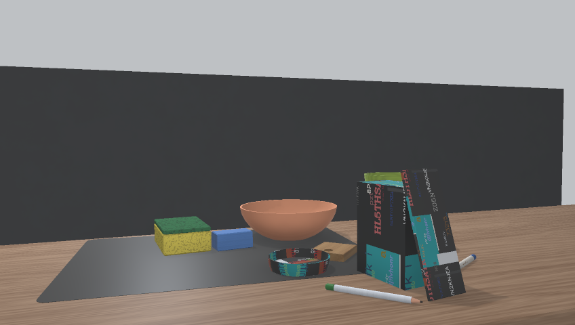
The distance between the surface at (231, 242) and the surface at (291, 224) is 98 millimeters.
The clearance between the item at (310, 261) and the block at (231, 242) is 94 millimeters.
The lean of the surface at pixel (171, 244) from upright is 0 deg.
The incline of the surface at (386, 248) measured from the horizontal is 90 deg.
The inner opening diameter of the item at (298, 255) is 81 millimeters.
